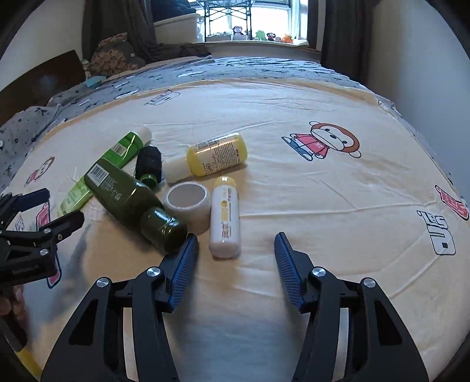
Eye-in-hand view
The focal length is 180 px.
Suppose the dark green bottle near <128, 199> is pushed on its right side, camera view. Does it slide toward the white lip balm stick near <224, 244>?
no

Would pushing the dark green bottle near <128, 199> away from the white lip balm stick near <224, 244> send it rightward in this image?
no

